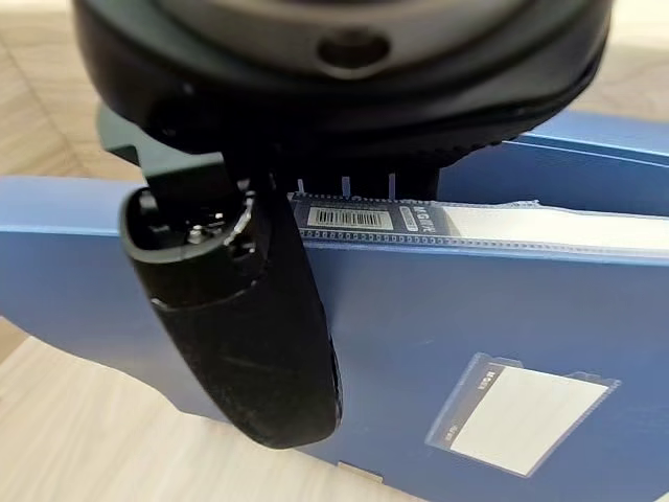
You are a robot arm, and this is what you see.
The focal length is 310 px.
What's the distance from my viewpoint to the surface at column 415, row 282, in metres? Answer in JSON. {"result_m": 0.082}
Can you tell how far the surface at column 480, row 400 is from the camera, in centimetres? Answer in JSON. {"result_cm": 12.6}
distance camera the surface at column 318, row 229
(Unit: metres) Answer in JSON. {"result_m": 0.079}
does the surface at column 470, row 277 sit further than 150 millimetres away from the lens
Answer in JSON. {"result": false}
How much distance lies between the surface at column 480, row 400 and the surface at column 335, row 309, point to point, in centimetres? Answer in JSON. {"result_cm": 8.0}
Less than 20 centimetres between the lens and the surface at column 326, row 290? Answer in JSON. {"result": true}
